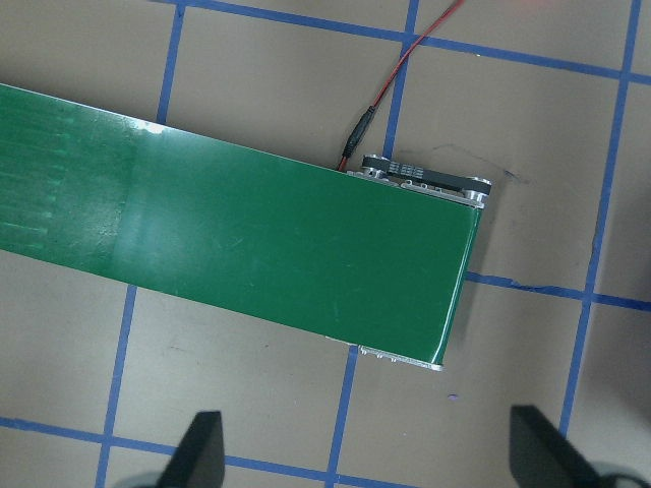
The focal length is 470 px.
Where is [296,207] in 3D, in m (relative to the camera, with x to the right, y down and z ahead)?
(-0.033, -0.031, 0.440)

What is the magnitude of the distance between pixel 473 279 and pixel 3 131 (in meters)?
0.49

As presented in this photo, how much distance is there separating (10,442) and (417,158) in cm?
54.1

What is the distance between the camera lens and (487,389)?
50.9 centimetres

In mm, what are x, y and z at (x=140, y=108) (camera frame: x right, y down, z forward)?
(-204, -142, 503)

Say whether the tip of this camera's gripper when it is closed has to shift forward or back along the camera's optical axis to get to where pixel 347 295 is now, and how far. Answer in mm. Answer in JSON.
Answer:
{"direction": "forward", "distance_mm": 280}

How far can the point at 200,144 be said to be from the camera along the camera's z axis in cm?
44.0

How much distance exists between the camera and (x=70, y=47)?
0.50 meters

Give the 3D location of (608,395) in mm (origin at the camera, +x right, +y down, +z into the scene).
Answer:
(301, 169, 509)

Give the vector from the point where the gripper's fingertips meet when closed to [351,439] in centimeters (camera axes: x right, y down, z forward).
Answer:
(1.1, 15.6, 35.0)

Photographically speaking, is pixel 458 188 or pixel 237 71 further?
pixel 237 71

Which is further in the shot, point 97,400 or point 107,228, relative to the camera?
point 97,400

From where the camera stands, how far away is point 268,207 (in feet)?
1.44

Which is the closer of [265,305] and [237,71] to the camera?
[265,305]

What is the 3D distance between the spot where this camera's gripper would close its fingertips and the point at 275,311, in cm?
28.8

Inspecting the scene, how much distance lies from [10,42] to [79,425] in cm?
42.1

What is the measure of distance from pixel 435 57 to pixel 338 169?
0.16 m

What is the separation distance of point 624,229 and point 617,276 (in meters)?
0.05

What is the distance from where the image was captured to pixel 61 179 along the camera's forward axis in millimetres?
440

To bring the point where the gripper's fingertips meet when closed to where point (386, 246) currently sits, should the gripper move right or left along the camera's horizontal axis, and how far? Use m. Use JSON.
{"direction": "right", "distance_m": 0.040}

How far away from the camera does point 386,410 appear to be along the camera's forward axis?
0.51m

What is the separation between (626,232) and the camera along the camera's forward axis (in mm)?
506

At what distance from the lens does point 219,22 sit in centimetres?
50.2

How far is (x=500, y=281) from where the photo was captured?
507 millimetres

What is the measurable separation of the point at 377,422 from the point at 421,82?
36.9cm
